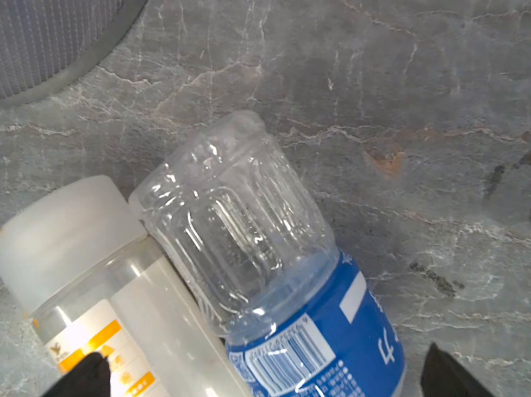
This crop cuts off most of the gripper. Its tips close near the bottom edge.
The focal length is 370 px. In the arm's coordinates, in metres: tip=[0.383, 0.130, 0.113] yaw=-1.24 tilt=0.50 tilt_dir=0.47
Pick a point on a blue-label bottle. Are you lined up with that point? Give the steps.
Blue-label bottle: pixel (309, 358)
Going straight down, the gripper lands at: (268, 316)
Gap right in the image ≈ 0.014 m
Gap up in the image ≈ -0.013 m
Image right, in the arm's axes = (cos(yaw), sin(yaw)) = (cos(-1.24), sin(-1.24)) = (0.325, -0.946)
Image up, in the arm's axes = (-sin(yaw), cos(yaw)) = (0.946, 0.325)
Move = gap right · image right + gap up · image up = 0.014 · (0.325, -0.946) + (-0.013) · (0.946, 0.325) = (-0.008, -0.017) m
Target = tip + move = (0.383, 0.130) + (-0.008, -0.017) = (0.375, 0.113) m
Distance to move = √((-0.008)² + (-0.017)²) = 0.019 m
Lined up (within 0.02 m)? 0.019 < 0.02, so yes
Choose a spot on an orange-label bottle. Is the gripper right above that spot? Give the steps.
Orange-label bottle: pixel (133, 330)
Going straight down, the gripper lands at: (268, 316)
Gap right in the image ≈ -0.054 m
Gap up in the image ≈ -0.009 m
Image right, in the arm's axes = (cos(yaw), sin(yaw)) = (cos(-1.24), sin(-1.24)) = (0.325, -0.946)
Image up, in the arm's axes = (-sin(yaw), cos(yaw)) = (0.946, 0.325)
Move = gap right · image right + gap up · image up = -0.054 · (0.325, -0.946) + (-0.009) · (0.946, 0.325) = (-0.026, 0.048) m
Target = tip + move = (0.383, 0.130) + (-0.026, 0.048) = (0.357, 0.178) m
Distance to move = √((-0.026)² + 0.048²) = 0.055 m
Lined up (within 0.02 m)? 0.055 ≥ 0.02, so no
